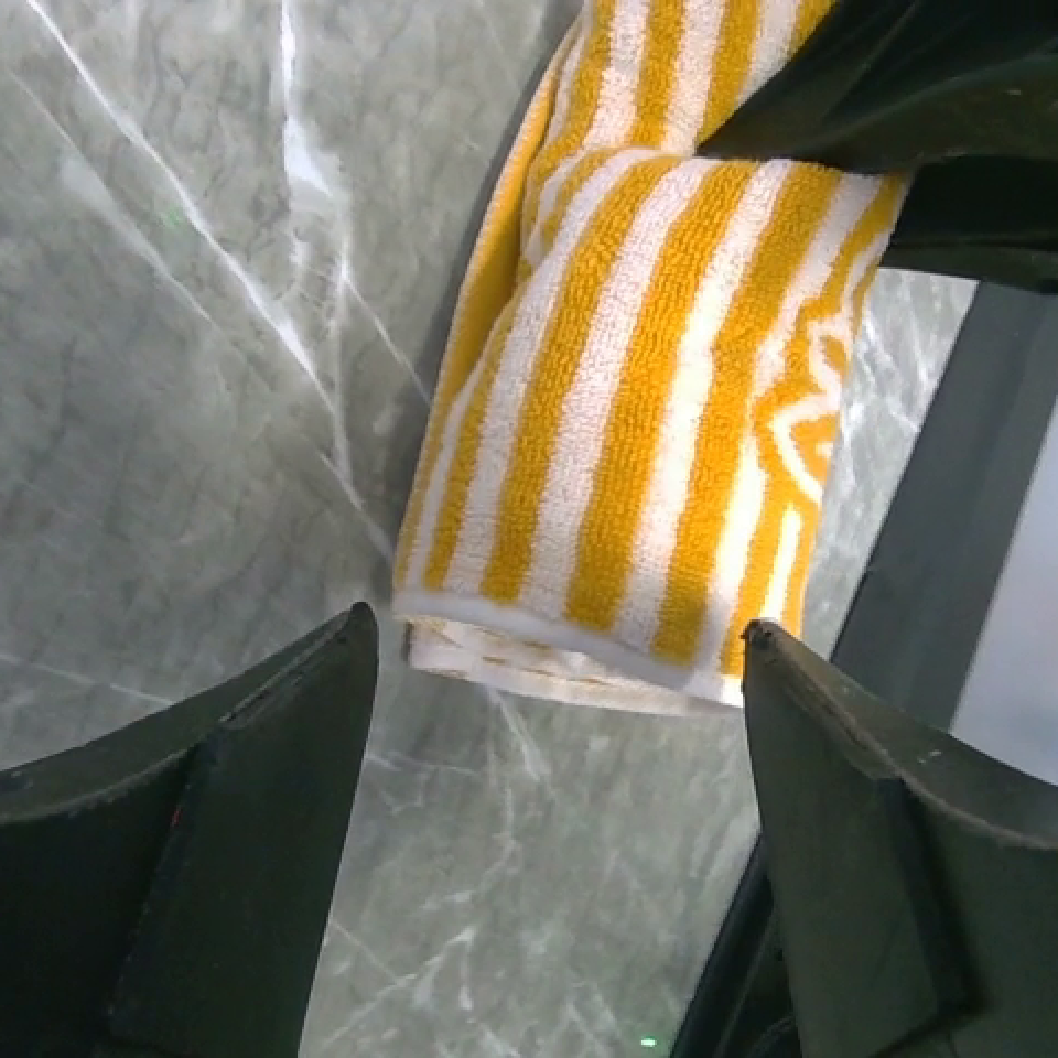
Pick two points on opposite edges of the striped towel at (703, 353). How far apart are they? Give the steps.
Actual size ≈ 8.7 cm
Edge pixels: (462, 295), (839, 386)
Size in the image = √((839 − 462)² + (386 − 295)²) = 388 px
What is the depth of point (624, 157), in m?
0.185
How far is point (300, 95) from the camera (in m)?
0.178
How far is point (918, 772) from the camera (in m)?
0.083
